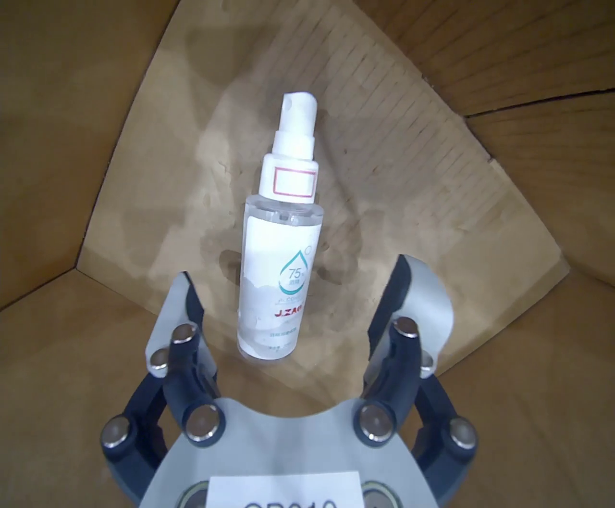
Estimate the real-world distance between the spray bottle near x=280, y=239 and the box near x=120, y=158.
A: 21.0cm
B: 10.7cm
B
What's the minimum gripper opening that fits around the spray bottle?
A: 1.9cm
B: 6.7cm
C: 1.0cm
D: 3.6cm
D
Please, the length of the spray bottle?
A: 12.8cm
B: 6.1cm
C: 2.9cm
A
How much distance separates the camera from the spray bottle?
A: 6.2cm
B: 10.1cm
B
